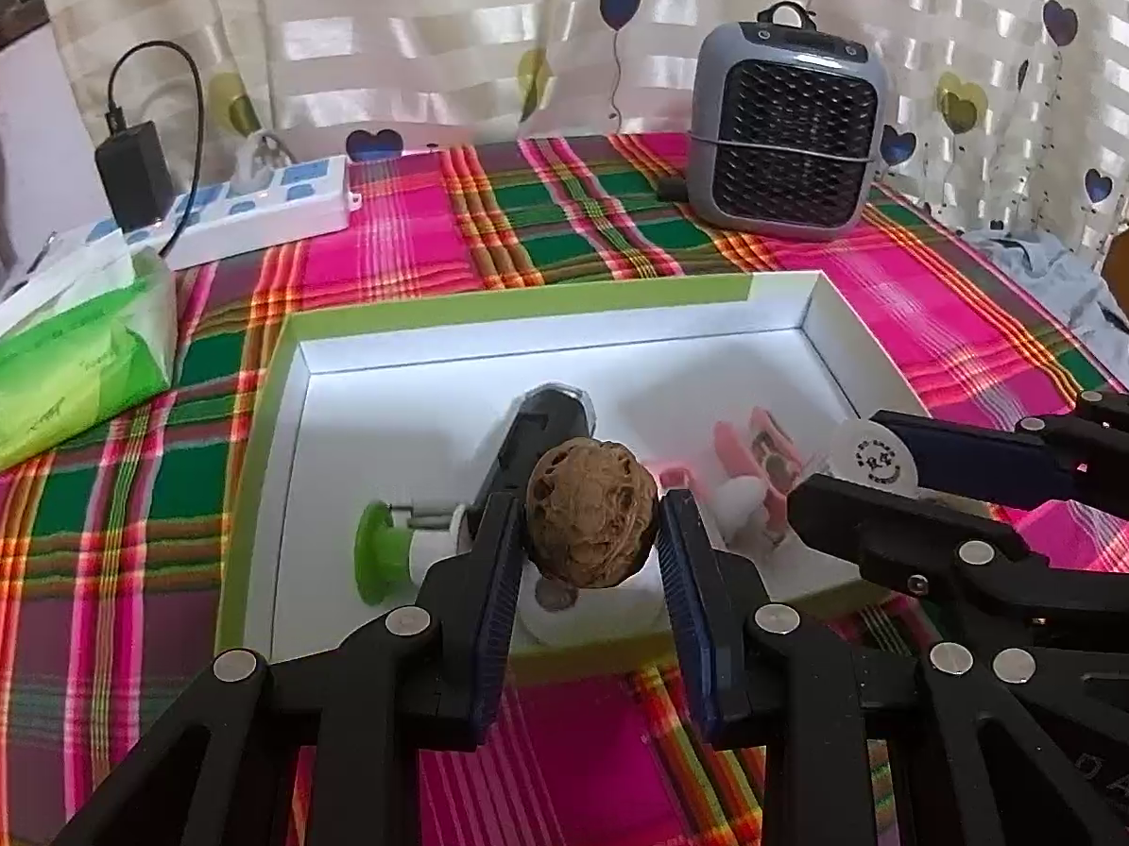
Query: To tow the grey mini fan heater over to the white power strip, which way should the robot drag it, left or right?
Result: Left.
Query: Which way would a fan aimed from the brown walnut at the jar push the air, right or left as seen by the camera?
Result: Right.
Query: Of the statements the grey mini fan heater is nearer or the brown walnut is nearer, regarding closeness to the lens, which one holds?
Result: The brown walnut is nearer.
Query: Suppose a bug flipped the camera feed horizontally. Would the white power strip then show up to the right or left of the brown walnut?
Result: Right.
